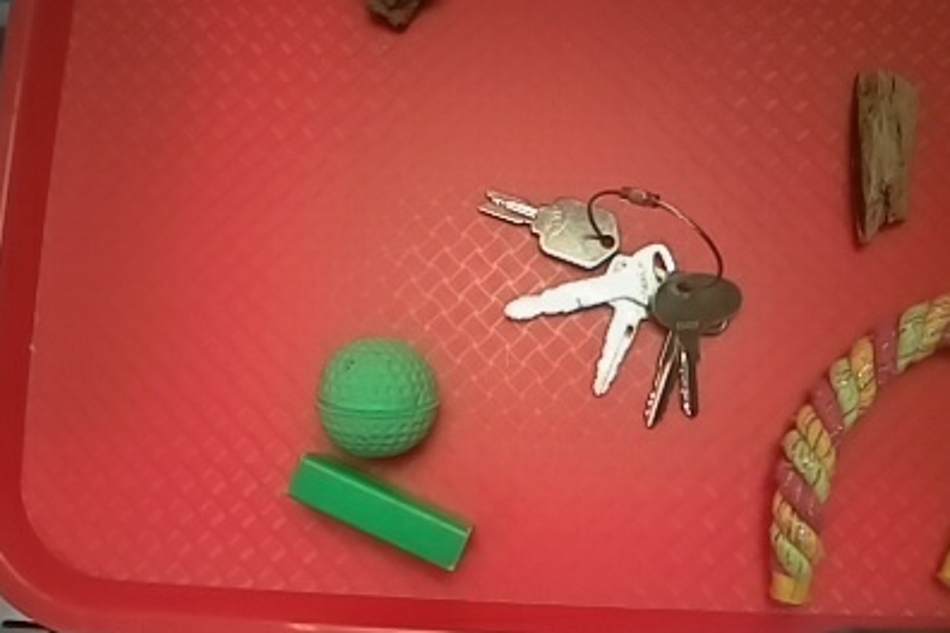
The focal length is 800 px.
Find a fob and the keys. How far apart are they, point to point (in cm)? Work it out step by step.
Fob: at (696, 303), depth ~ 31.3 cm
Keys: at (622, 288), depth ~ 31.5 cm
Difference across the image ~ 3.0 cm
Depth difference = 31.5 - 31.3 = 0.2 cm
Total distance = sqrt(difference across the image**2 + depth difference**2) = sqrt(3.0**2 + 0.2**2) = 3.0 cm
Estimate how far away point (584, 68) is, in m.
0.328
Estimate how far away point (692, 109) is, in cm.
32.5
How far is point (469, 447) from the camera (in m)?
0.316
